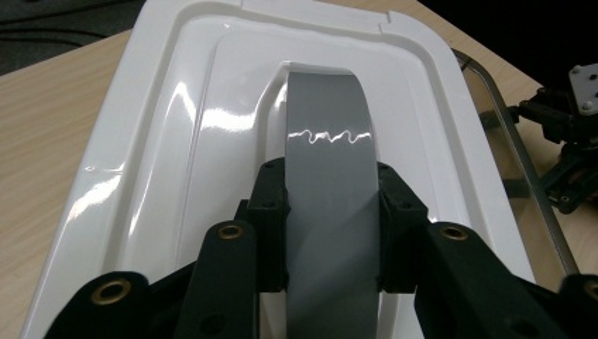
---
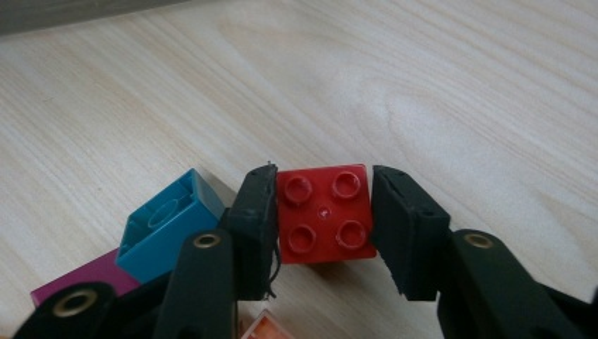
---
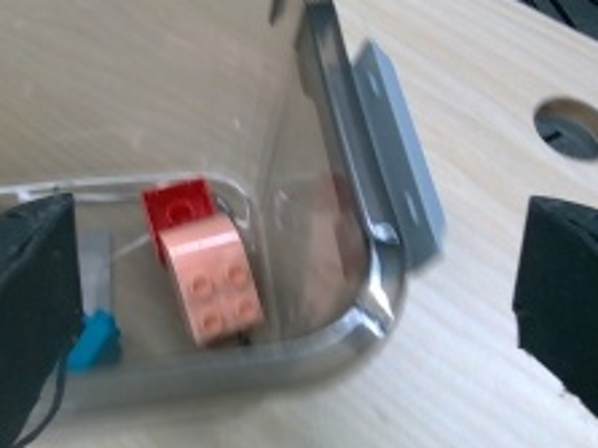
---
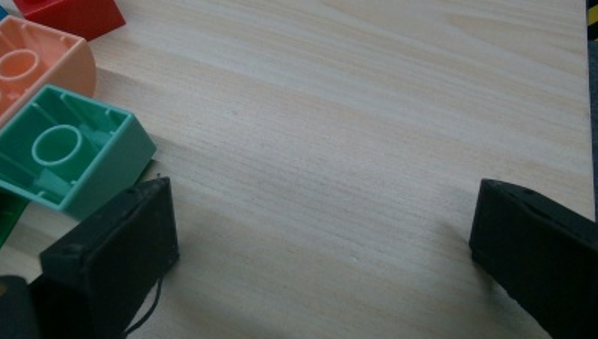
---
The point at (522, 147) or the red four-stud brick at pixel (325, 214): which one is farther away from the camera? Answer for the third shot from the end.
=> the point at (522, 147)
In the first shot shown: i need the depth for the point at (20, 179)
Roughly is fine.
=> 0.26m
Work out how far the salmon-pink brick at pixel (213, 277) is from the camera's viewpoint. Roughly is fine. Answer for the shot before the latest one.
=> 0.25m
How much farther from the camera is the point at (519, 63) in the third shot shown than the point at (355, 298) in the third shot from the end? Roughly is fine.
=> 0.27m
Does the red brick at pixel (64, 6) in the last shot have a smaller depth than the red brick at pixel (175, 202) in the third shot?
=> yep
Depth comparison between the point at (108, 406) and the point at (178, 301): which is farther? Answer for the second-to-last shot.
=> the point at (178, 301)
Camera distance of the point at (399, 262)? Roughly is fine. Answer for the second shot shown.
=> 0.08m
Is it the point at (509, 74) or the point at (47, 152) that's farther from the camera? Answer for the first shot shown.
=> the point at (509, 74)
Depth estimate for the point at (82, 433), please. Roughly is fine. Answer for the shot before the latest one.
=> 0.24m
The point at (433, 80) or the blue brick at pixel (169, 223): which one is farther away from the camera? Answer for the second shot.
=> the point at (433, 80)
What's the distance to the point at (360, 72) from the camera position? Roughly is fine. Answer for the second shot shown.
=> 0.14m
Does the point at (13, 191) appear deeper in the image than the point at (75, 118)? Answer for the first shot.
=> nope
